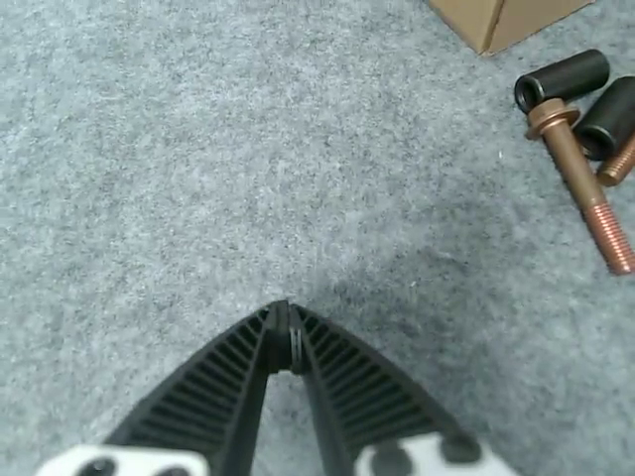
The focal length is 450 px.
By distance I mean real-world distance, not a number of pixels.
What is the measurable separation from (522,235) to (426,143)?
5.7 cm

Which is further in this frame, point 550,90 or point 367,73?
point 367,73

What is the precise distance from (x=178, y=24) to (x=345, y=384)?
0.222 m

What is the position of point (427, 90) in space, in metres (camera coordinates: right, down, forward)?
(0.052, -0.069, 0.212)

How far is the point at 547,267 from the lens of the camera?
0.174 m

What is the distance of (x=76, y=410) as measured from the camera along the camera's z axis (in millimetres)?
166

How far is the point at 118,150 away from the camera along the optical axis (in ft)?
0.690

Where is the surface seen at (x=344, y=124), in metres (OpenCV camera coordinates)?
(0.013, -0.053, 0.207)

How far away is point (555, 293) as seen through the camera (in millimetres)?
170

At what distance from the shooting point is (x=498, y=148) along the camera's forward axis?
19.7cm

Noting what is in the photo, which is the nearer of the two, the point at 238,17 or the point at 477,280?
the point at 477,280

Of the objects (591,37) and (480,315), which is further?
(591,37)

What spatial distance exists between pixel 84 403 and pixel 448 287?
144 millimetres

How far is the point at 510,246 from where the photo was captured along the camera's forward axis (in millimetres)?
179

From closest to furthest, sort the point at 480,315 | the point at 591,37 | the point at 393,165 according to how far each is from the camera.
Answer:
the point at 480,315
the point at 393,165
the point at 591,37

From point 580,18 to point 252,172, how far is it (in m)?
0.180

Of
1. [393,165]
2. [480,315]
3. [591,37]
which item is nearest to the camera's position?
[480,315]

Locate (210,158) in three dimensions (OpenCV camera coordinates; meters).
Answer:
(-0.048, -0.037, 0.205)

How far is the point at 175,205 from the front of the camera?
0.645ft

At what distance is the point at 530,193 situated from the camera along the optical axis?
0.187 m

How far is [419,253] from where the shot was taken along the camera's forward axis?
0.180 metres

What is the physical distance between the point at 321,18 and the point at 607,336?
0.196 metres

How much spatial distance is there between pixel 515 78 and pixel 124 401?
21.7cm
